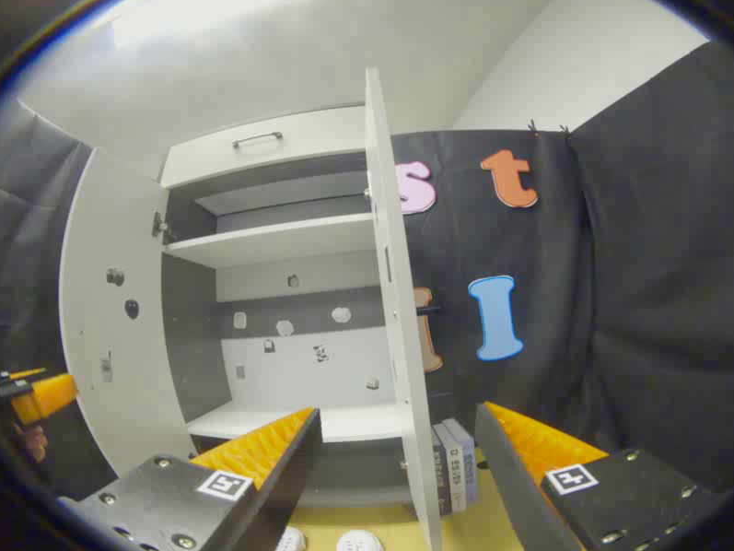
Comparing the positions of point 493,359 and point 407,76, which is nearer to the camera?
point 493,359

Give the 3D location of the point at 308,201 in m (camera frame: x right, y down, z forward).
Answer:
(-0.167, -0.234, 0.790)

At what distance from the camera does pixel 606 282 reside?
79.2 centimetres

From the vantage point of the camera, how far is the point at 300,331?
0.755m

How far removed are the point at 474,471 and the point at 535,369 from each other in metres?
0.502

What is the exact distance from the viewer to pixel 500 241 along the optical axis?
916 millimetres

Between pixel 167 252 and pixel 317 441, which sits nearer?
pixel 317 441

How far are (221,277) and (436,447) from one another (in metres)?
0.739

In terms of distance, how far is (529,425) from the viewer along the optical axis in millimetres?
104

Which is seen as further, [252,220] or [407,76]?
[407,76]

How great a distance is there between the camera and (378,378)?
2.387 feet

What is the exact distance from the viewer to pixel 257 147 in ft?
1.840

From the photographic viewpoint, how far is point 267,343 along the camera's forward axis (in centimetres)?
75.3

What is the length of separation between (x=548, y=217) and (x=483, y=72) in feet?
4.515

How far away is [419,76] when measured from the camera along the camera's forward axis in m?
1.495

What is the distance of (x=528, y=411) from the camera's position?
0.838 m

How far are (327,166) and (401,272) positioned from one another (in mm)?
464

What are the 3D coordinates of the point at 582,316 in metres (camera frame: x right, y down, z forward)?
(0.769, 0.162, 0.843)

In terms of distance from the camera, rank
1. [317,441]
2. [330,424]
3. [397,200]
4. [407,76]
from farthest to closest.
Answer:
[407,76] → [330,424] → [397,200] → [317,441]

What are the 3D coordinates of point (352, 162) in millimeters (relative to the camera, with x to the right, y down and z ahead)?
(-36, -278, 599)

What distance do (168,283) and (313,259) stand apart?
38.7 centimetres

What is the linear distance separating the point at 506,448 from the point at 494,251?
921mm

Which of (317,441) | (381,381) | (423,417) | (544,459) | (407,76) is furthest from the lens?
(407,76)
